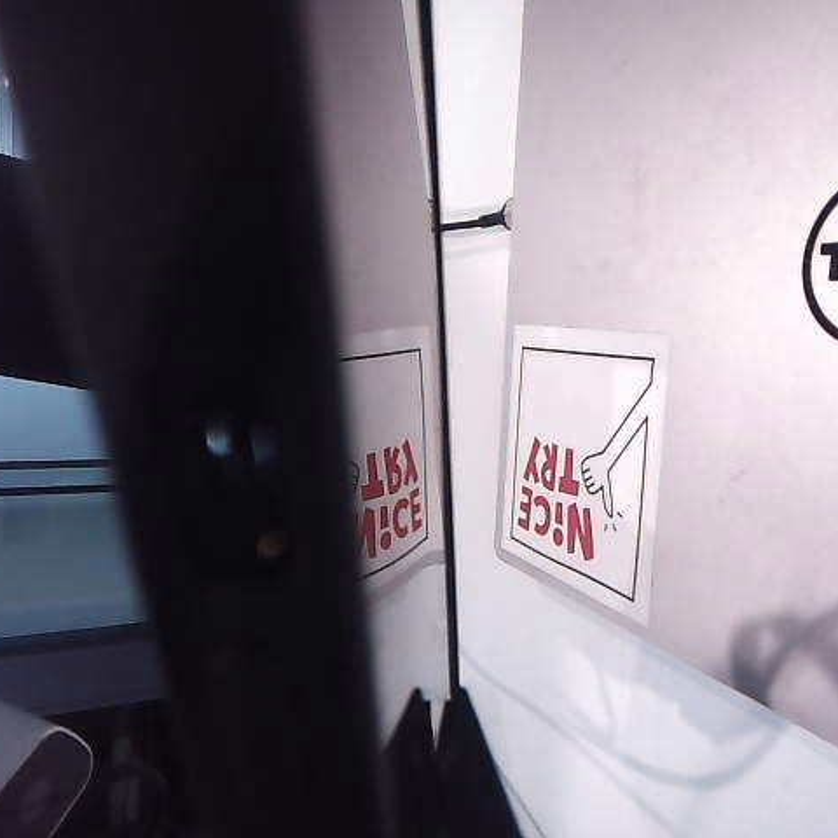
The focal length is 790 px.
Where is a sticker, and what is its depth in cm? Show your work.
Pixel: (585, 418)
Edges: (572, 587), (591, 331)
Span in the image = sqrt((591 - 572)^2 + (587 - 331)^2) = 257 px
Actual span: about 9.0 cm
Distance from the camera = focal length * actual span / span in the image = 790 * 9.0 / 257 = 27.7 cm
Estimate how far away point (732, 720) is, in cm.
24.1
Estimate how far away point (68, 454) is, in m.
3.23
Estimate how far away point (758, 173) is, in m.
0.21
